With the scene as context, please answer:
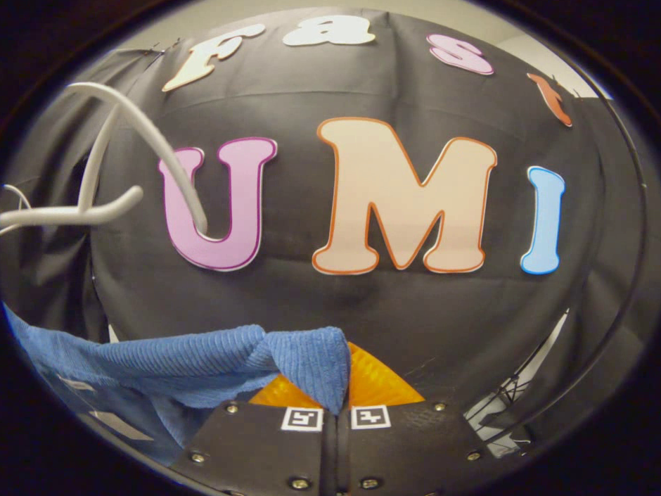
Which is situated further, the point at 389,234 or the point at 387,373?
the point at 389,234

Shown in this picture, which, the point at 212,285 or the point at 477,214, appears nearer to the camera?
the point at 477,214

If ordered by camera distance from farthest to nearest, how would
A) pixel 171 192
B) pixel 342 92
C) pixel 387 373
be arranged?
pixel 171 192 > pixel 342 92 > pixel 387 373

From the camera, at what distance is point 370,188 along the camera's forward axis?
1.175ft

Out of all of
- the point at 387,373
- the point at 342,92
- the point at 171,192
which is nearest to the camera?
the point at 387,373

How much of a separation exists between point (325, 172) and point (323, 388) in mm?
353

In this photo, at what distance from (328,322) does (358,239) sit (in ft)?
0.64

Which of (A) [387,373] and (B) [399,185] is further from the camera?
(B) [399,185]

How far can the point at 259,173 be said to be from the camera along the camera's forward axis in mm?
364

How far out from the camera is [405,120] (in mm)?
338

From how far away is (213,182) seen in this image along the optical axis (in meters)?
0.38

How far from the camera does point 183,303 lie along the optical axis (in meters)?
0.44

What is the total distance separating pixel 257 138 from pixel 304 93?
14.3cm

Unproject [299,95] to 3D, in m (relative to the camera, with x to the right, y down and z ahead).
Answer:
(-0.063, -0.338, 0.339)

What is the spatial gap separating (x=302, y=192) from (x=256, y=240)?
0.430 ft

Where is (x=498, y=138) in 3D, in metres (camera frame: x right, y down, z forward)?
(0.362, -0.274, 0.327)

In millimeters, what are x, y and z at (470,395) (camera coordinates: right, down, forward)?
(434, 517, 449)

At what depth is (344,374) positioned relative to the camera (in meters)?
0.09

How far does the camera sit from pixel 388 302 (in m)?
0.41

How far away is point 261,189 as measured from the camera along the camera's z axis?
1.226 ft

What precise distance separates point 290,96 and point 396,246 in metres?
0.39

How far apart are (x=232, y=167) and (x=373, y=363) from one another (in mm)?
407

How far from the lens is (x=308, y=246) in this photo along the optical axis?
0.39m
